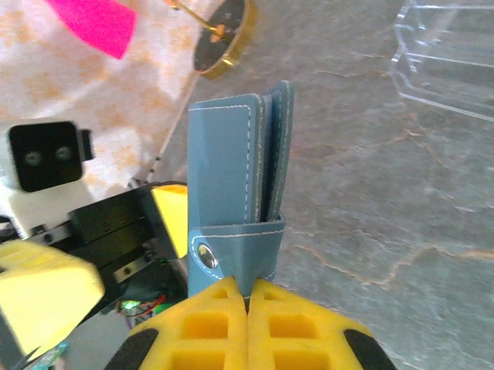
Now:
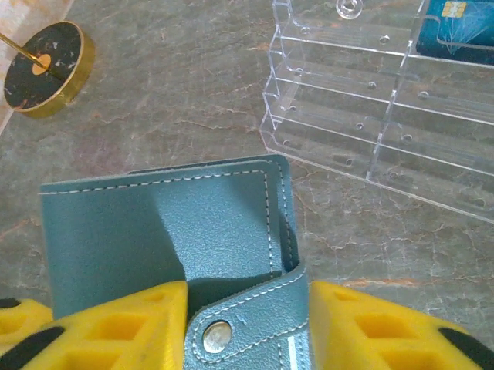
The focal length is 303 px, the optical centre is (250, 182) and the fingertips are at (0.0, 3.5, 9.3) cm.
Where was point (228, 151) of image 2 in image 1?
[358, 99]
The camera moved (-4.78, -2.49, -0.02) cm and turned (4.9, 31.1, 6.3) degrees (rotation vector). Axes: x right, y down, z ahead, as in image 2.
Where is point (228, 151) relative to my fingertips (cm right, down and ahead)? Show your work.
In image 1: (358, 99)
Lens distortion: small
Without the rotation = (358, 99) rotated by (-4.9, -31.1, -6.3) degrees = (180, 127)
Shift in x = 180 - 228 = -48 px
Pixels from centre = 180 - 250 = -70 px
Depth = (focal length · move right - pixels from centre · move ahead) / shift = (303 · (-4.78) - (-70) · (-0.02)) / (-48) = (-1448.34 - 1.4) / (-48) = -1449.74 / (-48) = 30.2 cm
Right of the camera = (x - centre x) · depth / focal length = (228 - 250) · 30.2 / 303 = -2.2 cm
Down from the camera = (y - centre y) · depth / focal length = (151 - 182) · 30.2 / 303 = -3.1 cm
Offset = (right, down, depth) - fingertips = (-2.2, -3.1, 30.2) - (0.0, 3.5, 9.3) = (-2.2, -6.6, 20.9) cm
If I closed now, would that point be between the fingertips? no
